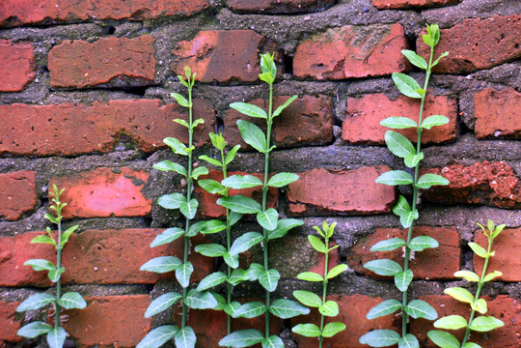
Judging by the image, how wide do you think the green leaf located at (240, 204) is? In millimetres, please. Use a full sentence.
The green leaf located at (240, 204) has a width of 17 millimetres.
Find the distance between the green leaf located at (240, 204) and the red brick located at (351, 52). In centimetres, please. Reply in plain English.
Straight-line distance, the green leaf located at (240, 204) to the red brick located at (351, 52): 19.2 centimetres.
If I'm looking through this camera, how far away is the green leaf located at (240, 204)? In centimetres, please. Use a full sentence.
The camera sees the green leaf located at (240, 204) at a depth of 56.1 centimetres.
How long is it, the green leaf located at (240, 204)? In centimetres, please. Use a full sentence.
Measured along its longest side, the green leaf located at (240, 204) is about 4.5 centimetres.
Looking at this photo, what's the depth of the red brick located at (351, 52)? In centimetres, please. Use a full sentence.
From where the picture was taken, the red brick located at (351, 52) is about 57.5 centimetres away.
